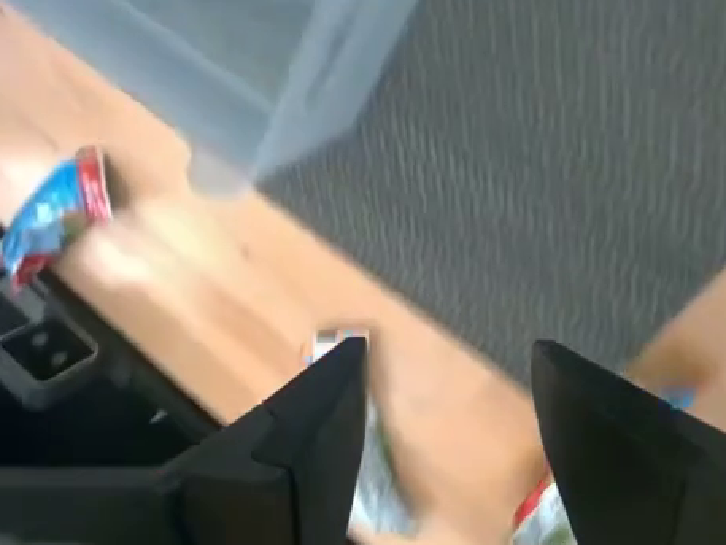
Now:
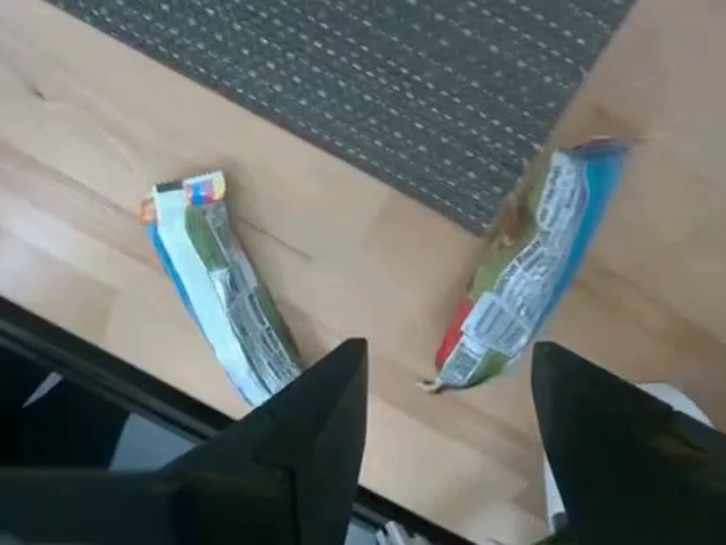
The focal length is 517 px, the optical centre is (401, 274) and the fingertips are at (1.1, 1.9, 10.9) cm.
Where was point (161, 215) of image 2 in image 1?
[314, 353]
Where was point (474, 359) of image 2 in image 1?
[546, 525]
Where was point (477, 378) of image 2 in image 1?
[548, 542]
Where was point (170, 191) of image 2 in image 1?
[326, 340]
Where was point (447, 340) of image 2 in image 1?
[528, 501]
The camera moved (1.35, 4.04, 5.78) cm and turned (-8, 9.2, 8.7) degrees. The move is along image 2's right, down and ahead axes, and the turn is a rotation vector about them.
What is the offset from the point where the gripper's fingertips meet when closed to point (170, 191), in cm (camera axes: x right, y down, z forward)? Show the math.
Match in image 1: (326, 340)
Lens distortion: small
Without the rotation = (326, 340) rotated by (8, -9.2, -8.7) degrees = (246, 286)
Parallax in y = 286 - 191 = 95 px
Pixels from centre = 286 - 274 = 12 px
Depth = (focal length * move down - pixels from centre * move ahead) / parallax = (517 * 4.04 - 12 * 5.78) / 95 = (2088.68 - 69.36) / 95 = 2019.32 / 95 = 21.3 cm
Right of the camera = (x - centre x) * depth / focal length = (170 - 401) * 21.3 / 517 = -9.5 cm
Down from the camera = (y - centre y) * depth / focal length = (191 - 274) * 21.3 / 517 = -3.4 cm
From the fingertips = (right, down, depth) - fingertips = (-9.5, -3.4, 21.3) - (1.1, 1.9, 10.9) = (-10.6, -5.3, 10.4) cm
Would closing now pinch that exact spot? no
